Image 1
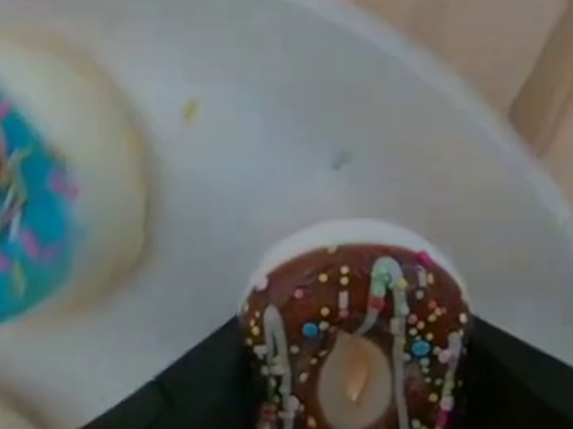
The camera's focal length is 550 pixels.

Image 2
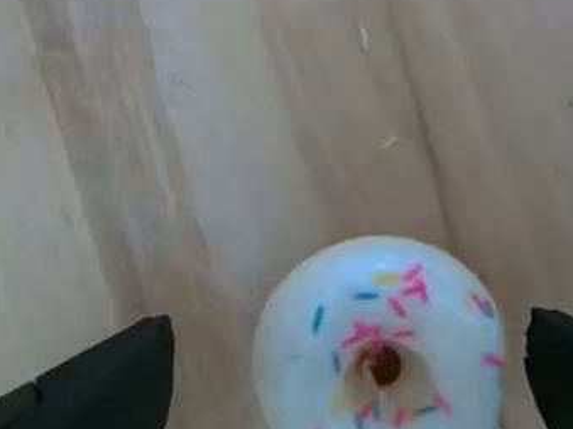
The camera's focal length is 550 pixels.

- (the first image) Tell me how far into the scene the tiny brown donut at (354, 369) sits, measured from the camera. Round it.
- 8 cm.
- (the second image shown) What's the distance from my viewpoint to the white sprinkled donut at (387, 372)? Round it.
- 10 cm.
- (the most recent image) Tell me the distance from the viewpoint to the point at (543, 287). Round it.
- 12 cm.
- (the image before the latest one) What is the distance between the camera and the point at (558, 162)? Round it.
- 11 cm.
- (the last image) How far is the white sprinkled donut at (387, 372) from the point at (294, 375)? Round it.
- 2 cm.
